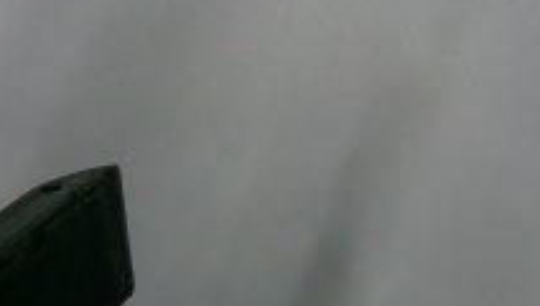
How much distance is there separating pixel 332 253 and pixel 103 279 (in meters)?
0.11

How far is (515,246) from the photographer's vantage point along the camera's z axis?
0.614 feet

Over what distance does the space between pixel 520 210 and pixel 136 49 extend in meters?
0.14

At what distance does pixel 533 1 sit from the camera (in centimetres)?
19.4

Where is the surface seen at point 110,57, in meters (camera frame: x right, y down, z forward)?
(-0.051, -0.031, 0.193)

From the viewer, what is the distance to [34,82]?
0.631 ft

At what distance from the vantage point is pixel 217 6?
194mm

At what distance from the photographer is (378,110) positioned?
191 millimetres

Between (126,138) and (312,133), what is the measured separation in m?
0.06

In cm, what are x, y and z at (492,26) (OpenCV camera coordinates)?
(8.1, -4.6, 19.4)

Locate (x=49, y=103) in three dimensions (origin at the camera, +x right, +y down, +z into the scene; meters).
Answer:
(-0.070, -0.016, 0.192)

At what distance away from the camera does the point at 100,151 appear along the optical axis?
190 millimetres

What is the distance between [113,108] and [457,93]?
0.12m

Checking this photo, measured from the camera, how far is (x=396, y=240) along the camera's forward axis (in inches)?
7.38

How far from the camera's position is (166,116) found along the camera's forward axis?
191mm

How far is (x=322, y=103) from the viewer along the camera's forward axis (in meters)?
0.19

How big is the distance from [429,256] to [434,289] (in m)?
0.01

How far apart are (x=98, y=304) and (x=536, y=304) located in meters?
0.16
